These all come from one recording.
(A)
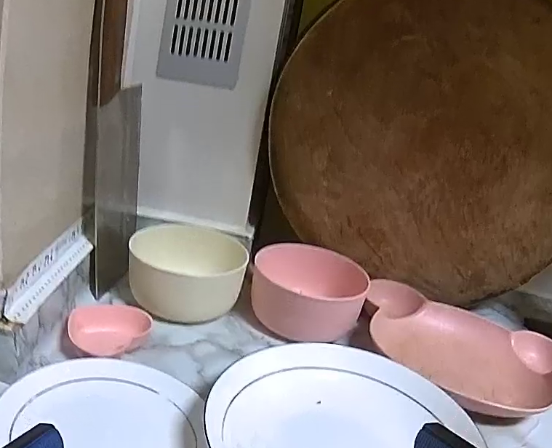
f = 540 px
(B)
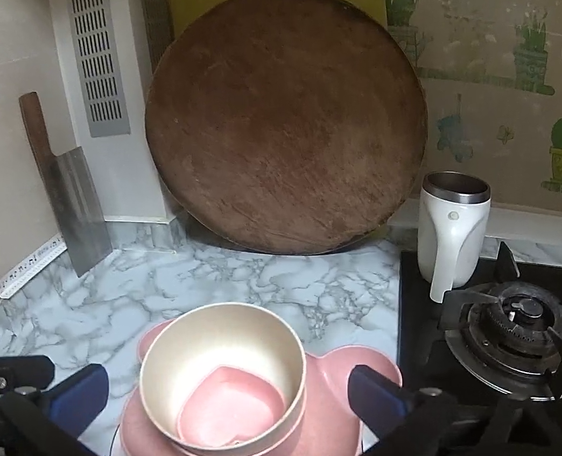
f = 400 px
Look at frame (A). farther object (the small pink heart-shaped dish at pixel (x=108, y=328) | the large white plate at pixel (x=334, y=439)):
small pink heart-shaped dish
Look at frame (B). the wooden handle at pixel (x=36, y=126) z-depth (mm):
486
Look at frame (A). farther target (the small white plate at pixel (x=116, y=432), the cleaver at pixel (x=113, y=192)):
cleaver
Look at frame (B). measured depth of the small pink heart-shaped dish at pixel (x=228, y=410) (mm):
270
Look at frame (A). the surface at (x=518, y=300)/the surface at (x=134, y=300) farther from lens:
surface at (x=518, y=300)
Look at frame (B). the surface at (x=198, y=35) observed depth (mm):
469
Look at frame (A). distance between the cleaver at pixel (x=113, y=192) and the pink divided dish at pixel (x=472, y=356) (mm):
395
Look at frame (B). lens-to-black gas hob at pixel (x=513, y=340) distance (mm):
365
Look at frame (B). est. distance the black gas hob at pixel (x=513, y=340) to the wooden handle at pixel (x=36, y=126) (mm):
661
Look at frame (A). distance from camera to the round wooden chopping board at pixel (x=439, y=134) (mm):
531
